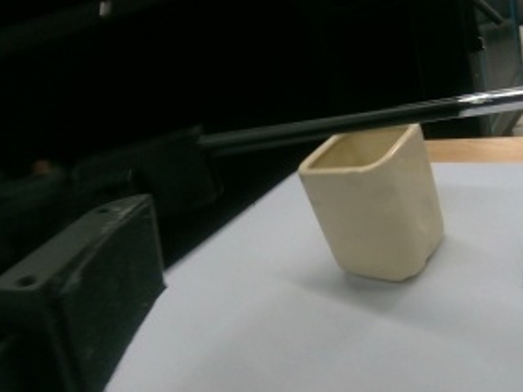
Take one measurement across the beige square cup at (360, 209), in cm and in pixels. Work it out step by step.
Physical size ≈ 9.4 cm
Opposite edges: (318, 221), (434, 190)
Apparent size = √((434 − 318)² + (221 − 190)²) = 120 px
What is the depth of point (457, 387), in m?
0.235
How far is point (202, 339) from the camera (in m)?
0.356
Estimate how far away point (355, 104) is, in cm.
150.3
